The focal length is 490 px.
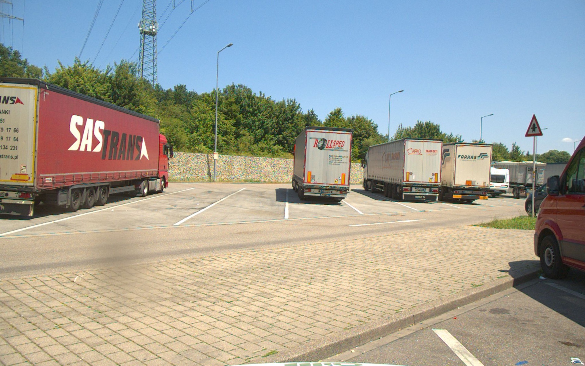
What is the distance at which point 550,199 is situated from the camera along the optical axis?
8.36m

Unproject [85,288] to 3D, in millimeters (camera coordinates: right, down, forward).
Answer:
(-2601, 1261, 6040)

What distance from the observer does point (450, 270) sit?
7945 mm

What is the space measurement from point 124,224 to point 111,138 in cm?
673

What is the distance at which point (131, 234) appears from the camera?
12.9 m

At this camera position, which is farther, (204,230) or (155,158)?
(155,158)

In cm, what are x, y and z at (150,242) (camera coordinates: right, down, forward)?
(-335, 135, 1118)

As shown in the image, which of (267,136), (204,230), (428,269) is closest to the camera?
(428,269)

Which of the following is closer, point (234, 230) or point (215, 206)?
point (234, 230)

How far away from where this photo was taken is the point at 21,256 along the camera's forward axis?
9.08 meters

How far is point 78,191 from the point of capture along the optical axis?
57.8 ft

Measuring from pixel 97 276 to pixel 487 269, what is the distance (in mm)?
6005

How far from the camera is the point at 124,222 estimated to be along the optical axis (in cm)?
1536

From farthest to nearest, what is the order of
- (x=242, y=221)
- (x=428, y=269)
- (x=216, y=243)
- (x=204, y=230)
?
(x=242, y=221) → (x=204, y=230) → (x=216, y=243) → (x=428, y=269)

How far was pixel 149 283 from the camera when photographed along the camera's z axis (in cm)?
636

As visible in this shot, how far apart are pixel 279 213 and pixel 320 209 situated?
3.35 meters

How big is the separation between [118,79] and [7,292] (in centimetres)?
4122

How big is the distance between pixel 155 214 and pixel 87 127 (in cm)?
394

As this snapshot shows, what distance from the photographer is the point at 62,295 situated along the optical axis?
567cm

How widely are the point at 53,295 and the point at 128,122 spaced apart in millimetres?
18231

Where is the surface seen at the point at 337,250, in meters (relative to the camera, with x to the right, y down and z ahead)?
(0.79, 1.32, 9.66)

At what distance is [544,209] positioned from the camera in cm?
853

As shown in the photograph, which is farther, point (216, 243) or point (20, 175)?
point (20, 175)
